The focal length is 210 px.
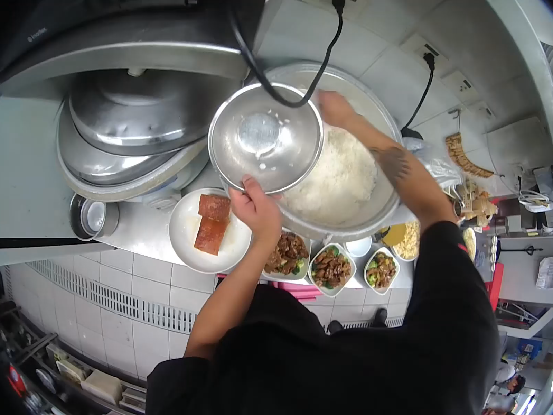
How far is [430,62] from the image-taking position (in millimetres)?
314

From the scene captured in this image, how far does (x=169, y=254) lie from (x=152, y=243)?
66 mm

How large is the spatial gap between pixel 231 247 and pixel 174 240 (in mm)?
168

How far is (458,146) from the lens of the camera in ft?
1.95

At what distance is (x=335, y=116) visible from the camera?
1.400ft

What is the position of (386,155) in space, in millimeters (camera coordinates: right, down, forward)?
(201, -97, 348)

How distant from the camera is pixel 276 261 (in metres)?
0.59

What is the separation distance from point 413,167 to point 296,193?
259mm

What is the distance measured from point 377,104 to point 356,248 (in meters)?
0.45

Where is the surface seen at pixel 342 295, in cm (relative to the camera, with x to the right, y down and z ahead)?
(50.4, 67.9, 149.6)

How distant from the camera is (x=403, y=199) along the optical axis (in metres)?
0.33

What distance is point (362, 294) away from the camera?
1.52 meters

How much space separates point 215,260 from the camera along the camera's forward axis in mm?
582

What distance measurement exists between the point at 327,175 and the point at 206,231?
35.3 cm

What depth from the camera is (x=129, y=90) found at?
9.64 inches

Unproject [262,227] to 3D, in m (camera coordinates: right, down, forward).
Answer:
(-0.022, 0.032, 0.334)

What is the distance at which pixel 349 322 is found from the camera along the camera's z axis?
1506 millimetres
